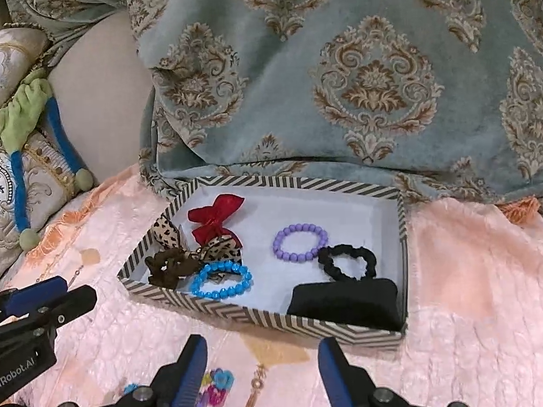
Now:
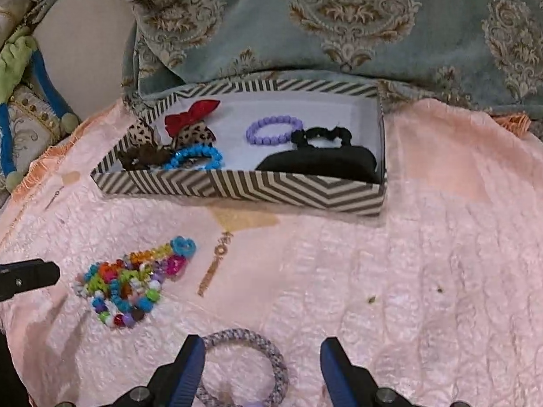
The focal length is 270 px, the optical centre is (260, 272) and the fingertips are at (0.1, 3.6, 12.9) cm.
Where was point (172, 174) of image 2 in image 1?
[207, 302]
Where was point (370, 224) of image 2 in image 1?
[388, 358]
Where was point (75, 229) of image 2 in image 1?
[105, 332]
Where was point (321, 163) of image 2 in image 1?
[349, 306]
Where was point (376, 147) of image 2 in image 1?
[397, 270]
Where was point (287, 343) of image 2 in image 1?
out of view
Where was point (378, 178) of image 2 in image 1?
[399, 321]
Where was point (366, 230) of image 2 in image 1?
[384, 364]
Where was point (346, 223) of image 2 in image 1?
[368, 357]
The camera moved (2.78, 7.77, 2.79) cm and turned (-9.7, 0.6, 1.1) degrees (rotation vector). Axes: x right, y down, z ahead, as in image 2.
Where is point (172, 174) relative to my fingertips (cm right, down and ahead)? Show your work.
Same point in image 1: (207, 302)
Lens distortion: too large to triangulate
Estimated depth ≈ 23.1 cm
Right of the camera ≈ -8.2 cm
Down from the camera ≈ -9.1 cm
Offset = (right, down, depth) − fingertips = (-8.2, -9.1, 23.1) − (0.1, 3.6, 12.9) = (-8.3, -12.7, 10.2) cm
Is that point where the fingertips would close? no
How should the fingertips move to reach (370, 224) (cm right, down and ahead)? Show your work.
Same point in image 1: (388, 358)
Lens distortion: too large to triangulate
Estimated depth ≈ 20.1 cm
Right of the camera ≈ 8.9 cm
Down from the camera ≈ -3.8 cm
Offset = (right, down, depth) − fingertips = (8.9, -3.8, 20.1) − (0.1, 3.6, 12.9) = (8.8, -7.4, 7.2) cm
Is that point where the fingertips would close? no
